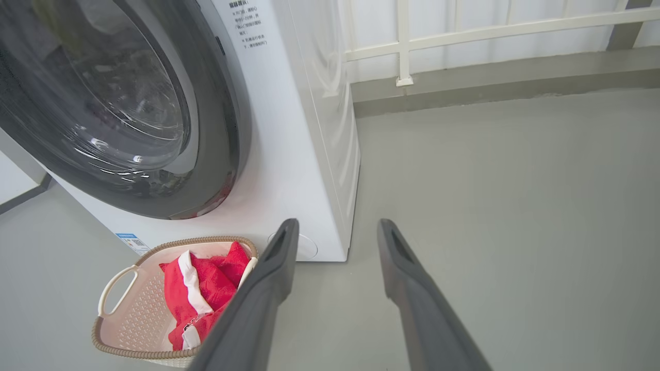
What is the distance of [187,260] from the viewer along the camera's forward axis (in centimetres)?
45.8

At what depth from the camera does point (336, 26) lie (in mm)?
546

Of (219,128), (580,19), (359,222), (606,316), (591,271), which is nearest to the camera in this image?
(219,128)

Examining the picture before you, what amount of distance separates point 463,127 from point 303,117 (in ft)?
2.496

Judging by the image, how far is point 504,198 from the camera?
1.966 feet

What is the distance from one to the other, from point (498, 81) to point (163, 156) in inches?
43.39

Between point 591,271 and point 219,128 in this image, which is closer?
point 219,128

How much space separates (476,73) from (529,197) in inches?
26.08

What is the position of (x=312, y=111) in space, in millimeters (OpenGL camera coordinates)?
(-25, 104, -354)

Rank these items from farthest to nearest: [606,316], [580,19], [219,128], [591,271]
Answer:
[580,19] → [591,271] → [606,316] → [219,128]

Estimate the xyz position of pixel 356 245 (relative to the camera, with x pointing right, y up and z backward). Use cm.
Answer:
(6.0, -13.8, -58.3)

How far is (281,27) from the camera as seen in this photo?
10.69 inches

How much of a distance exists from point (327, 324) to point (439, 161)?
561mm

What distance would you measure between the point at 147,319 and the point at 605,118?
4.491 ft

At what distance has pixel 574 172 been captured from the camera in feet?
2.023

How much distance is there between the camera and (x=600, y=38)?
3.075 ft

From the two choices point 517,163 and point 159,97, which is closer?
point 159,97

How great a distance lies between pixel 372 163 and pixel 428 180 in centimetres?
19.2

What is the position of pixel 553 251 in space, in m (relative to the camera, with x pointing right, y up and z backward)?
(0.426, -0.125, -0.471)

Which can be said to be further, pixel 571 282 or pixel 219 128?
pixel 571 282

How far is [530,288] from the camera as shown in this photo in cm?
42.8

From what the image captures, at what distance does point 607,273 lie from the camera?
0.414 metres

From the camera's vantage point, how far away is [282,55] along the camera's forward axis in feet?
0.923
